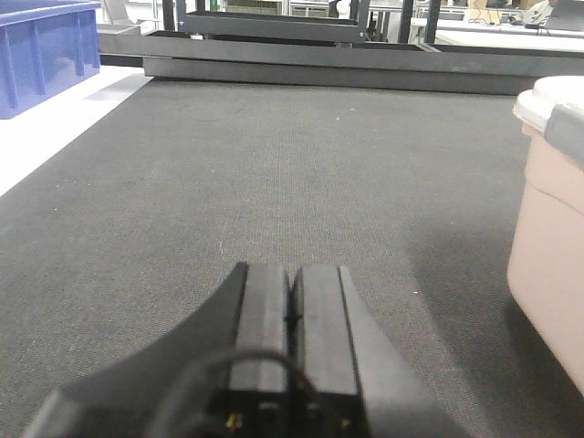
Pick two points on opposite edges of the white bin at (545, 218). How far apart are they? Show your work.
Actual span ≈ 17.2 cm
Edges: (545, 78), (545, 341)
Span in pixels = 341 - 78 = 263 px
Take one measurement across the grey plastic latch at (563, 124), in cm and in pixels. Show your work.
Actual span ≈ 2.6 cm
Edges: (563, 104), (563, 153)
Span in pixels = 153 - 104 = 49 px
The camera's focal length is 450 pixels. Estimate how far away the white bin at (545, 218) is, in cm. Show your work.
Distance = focal length · actual span / span in pixels = 450 · 17.2 / 263 = 29.4 cm
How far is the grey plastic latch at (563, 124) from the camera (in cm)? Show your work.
Distance = focal length · actual span / span in pixels = 450 · 2.6 / 49 = 23.9 cm
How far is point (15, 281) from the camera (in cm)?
33.5
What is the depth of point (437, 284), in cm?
35.8
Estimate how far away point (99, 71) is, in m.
1.041
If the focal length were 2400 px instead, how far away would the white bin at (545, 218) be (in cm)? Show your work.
Distance = focal length · actual span / span in pixels = 2400 · 17.2 / 263 = 157.0 cm
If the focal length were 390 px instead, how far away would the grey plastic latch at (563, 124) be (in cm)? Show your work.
Distance = focal length · actual span / span in pixels = 390 · 2.6 / 49 = 20.7 cm
